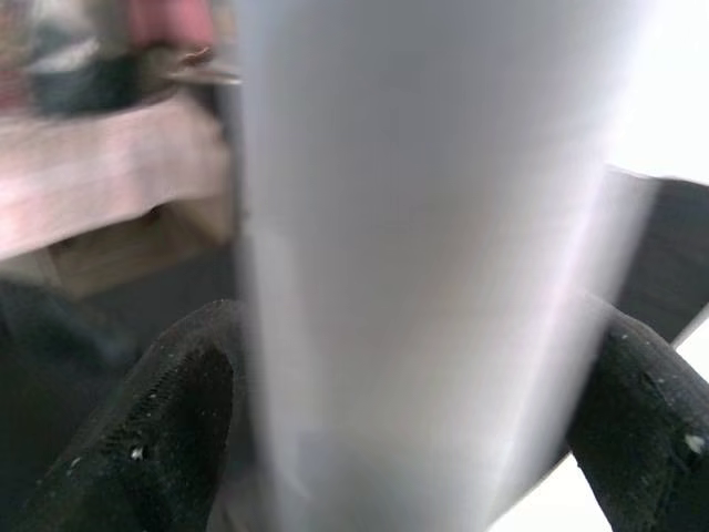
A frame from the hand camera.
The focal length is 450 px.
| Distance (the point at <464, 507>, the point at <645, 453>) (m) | 0.03 |
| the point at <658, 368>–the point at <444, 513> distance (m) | 0.04 |
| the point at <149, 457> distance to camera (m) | 0.06 |
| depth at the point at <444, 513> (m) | 0.07 |
